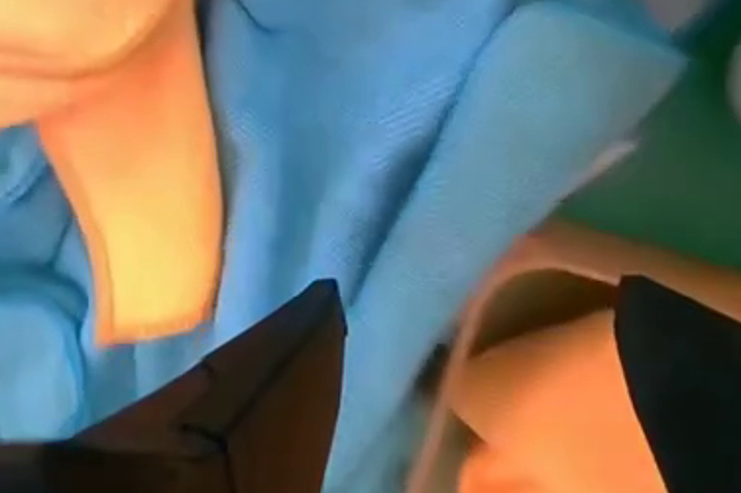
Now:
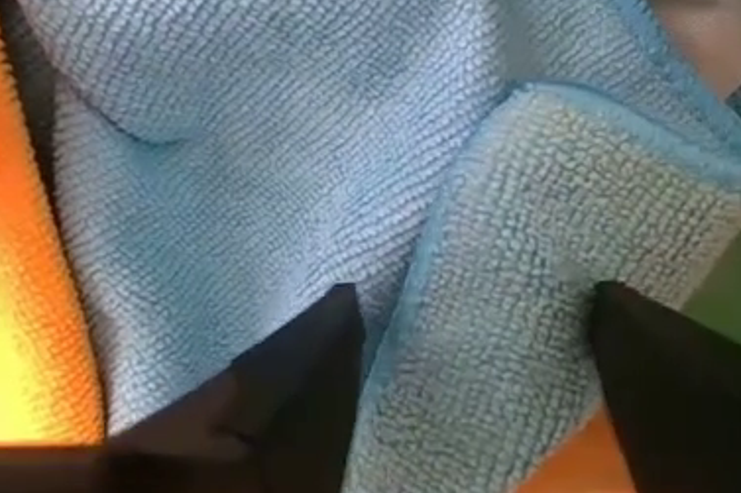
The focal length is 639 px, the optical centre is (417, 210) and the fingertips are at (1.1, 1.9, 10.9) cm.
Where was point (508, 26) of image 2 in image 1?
out of view
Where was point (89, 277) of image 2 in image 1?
[224, 117]
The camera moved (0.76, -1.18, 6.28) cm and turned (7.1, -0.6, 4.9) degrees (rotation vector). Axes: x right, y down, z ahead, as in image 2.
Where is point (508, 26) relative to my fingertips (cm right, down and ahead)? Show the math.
Same point in image 1: out of view, so can't triangulate
Estimated depth ≈ 10.5 cm
Right of the camera = (x - centre x) * depth / focal length = (508 - 417) * 10.5 / 639 = 1.5 cm
Down from the camera = (y - centre y) * depth / focal length = (26 - 210) * 10.5 / 639 = -3.0 cm
From the fingertips = (right, down, depth) - fingertips = (1.5, -3.0, 10.5) - (1.1, 1.9, 10.9) = (0.4, -4.9, -0.4) cm
Between the fingers? no
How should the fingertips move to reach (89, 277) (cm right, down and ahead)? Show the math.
Same point in image 1: (224, 117)
Lens distortion: small
Corrected for the turn = (224, 117) rotated by (-7.1, 0.6, -4.9) degrees = (229, 213)
Shift in x = 229 - 89 = 140 px
Pixels from centre = 229 - 417 = -188 px
Depth = (focal length * move right - pixels from centre * move ahead) / shift = (639 * 0.76 - (-188) * 6.28) / 140 = (485.64 - (-1180.64)) / 140 = 1666.28 / 140 = 11.9 cm
Right of the camera = (x - centre x) * depth / focal length = (89 - 417) * 11.9 / 639 = -6.1 cm
Down from the camera = (y - centre y) * depth / focal length = (277 - 210) * 11.9 / 639 = 1.2 cm
From the fingertips = (right, down, depth) - fingertips = (-6.1, 1.2, 11.9) - (1.1, 1.9, 10.9) = (-7.2, -0.7, 1.0) cm
Between the fingers? no
